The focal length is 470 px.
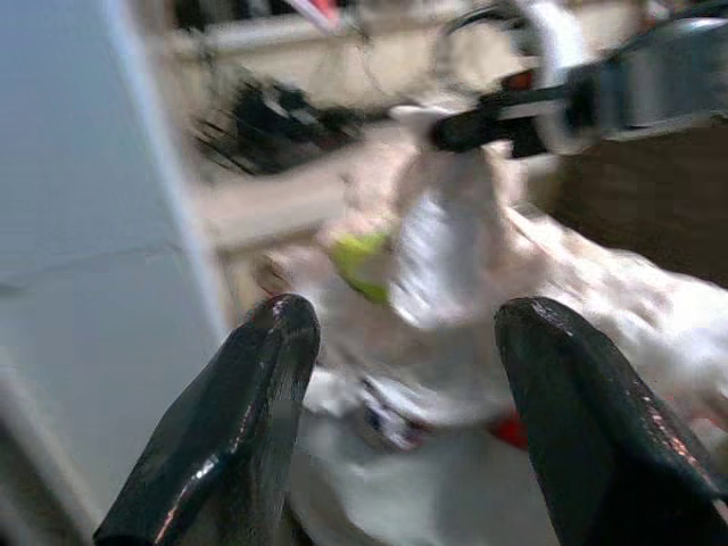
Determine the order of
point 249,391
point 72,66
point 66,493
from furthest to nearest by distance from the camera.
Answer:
point 66,493 > point 72,66 > point 249,391

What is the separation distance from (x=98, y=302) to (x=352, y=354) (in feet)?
0.56

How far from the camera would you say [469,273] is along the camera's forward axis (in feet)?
1.10

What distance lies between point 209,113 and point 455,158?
0.70 meters

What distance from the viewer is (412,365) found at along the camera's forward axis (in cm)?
31.1

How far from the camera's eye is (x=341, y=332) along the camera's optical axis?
34.2 centimetres

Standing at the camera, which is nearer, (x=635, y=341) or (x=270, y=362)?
(x=270, y=362)

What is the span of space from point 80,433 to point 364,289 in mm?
235

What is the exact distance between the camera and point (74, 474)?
0.34 metres

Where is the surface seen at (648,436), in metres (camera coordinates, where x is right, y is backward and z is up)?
(0.036, -0.059, -0.021)

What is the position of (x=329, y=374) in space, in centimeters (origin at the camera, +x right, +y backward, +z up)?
(-2.7, -32.1, -7.1)

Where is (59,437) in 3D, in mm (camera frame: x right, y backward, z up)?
(-220, -327, -118)

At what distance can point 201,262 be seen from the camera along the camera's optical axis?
1.052ft

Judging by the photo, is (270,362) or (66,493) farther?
(66,493)

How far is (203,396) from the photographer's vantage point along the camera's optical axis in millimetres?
65

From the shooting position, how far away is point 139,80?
0.854ft

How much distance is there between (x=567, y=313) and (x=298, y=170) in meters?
0.83

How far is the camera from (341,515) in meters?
0.32

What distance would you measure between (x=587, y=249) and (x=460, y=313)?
0.14 meters

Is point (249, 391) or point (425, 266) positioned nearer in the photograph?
point (249, 391)

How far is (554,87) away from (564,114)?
0.02m

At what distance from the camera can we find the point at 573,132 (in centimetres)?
27.1

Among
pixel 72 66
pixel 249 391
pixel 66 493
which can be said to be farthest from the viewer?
pixel 66 493
